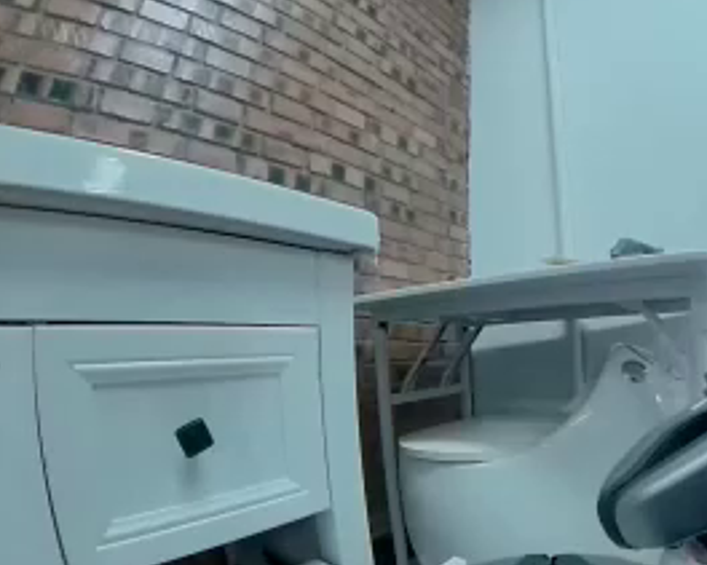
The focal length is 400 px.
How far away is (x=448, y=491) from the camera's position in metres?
0.69

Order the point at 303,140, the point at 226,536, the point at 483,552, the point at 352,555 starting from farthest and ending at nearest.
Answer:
the point at 303,140 → the point at 483,552 → the point at 352,555 → the point at 226,536

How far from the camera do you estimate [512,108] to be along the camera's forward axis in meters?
1.50

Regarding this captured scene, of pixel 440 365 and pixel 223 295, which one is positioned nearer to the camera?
pixel 223 295

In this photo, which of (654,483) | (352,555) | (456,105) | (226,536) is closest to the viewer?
(654,483)

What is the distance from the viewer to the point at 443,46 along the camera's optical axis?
160.4 cm

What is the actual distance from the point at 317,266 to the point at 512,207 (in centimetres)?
110.8

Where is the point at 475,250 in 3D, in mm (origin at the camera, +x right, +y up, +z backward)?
(454, 132, -1527)

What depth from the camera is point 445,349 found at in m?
1.22

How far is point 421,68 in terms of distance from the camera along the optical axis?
1490mm

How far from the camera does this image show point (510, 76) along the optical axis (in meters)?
1.53

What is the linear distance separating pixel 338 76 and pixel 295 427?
1064 mm

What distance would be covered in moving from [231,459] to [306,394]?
0.12 metres

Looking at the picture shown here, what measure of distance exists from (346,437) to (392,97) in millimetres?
1185

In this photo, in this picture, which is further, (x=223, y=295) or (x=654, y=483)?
(x=223, y=295)

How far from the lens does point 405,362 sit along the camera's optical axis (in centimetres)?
111.6

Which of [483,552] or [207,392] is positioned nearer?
[207,392]

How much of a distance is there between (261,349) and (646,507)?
1.369 feet

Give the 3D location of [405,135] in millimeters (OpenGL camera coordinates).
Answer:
(153, 500, -1384)

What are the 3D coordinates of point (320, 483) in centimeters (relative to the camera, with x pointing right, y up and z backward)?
(-5.4, -24.2, -48.6)

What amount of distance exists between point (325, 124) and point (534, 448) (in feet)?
3.26

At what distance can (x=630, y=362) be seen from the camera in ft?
1.97

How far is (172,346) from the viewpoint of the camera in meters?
0.41
